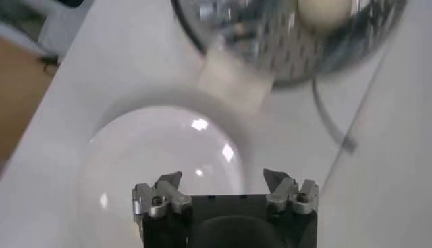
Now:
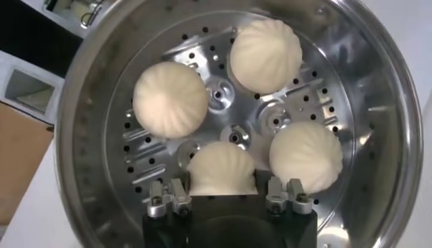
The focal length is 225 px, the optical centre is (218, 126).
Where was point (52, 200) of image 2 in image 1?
[91, 65]
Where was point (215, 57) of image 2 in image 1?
out of view
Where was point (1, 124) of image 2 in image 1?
out of view
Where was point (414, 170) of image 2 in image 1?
out of view
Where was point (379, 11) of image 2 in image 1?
out of view
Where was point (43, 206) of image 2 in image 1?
[83, 70]
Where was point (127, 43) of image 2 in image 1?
out of view
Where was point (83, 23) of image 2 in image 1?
out of view
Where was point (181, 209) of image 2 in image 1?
on the gripper
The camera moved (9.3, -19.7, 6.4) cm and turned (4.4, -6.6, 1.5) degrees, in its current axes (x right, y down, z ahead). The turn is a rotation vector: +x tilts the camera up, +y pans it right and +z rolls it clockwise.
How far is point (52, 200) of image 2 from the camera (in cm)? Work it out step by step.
In image 1: (91, 65)
Lens distortion: small
Without the rotation = (91, 65) rotated by (-4.4, 6.6, -1.5) degrees = (124, 89)
Shift in y = 89 − 200 = -111 px
Pixels from centre = 89 − 126 = -37 px
Depth = (focal length × move down − pixels from centre × move ahead) ÷ shift = (225 × (-19.7) − (-37) × 6.4) ÷ (-111) = (-4432.5 − (-236.8)) ÷ (-111) = -4195.7 ÷ (-111) = 37.8 cm
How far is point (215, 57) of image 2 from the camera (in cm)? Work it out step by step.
In image 1: out of view, so can't triangulate
Depth ≈ 24.8 cm
